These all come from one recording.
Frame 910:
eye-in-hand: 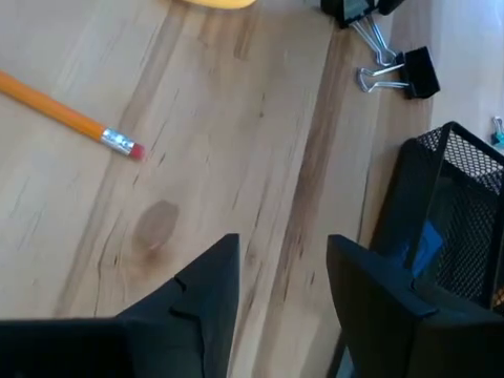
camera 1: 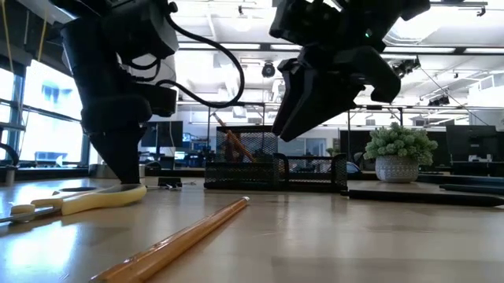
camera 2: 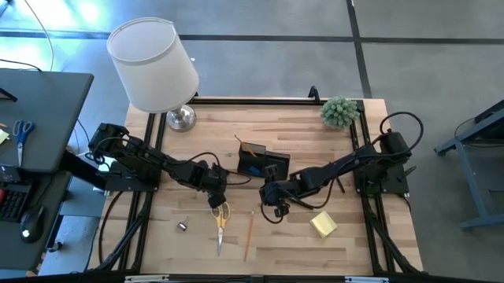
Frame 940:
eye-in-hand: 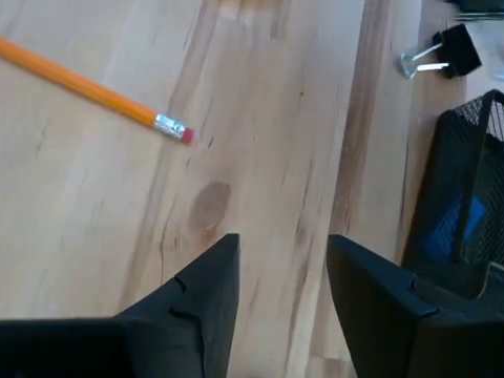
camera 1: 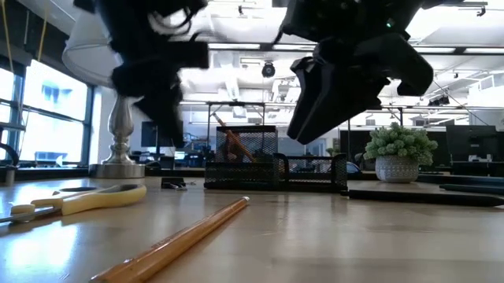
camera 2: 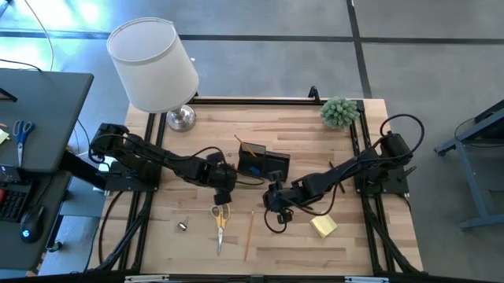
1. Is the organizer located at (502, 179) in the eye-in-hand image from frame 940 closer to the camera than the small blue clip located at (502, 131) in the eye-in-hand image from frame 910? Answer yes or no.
Yes.
